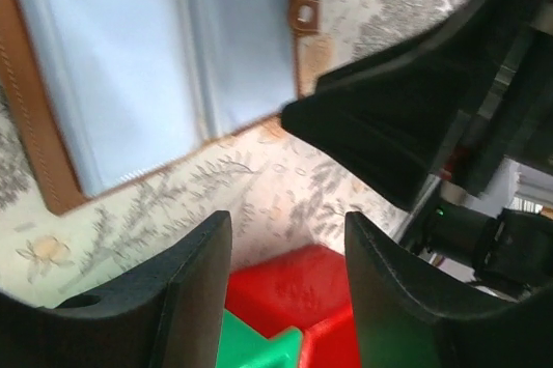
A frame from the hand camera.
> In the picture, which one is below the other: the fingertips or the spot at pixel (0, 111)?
the fingertips
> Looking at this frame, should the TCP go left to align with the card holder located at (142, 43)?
yes
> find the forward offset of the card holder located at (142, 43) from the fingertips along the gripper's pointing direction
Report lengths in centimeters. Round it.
roughly 8 cm
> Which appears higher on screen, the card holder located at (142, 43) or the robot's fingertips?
the card holder located at (142, 43)
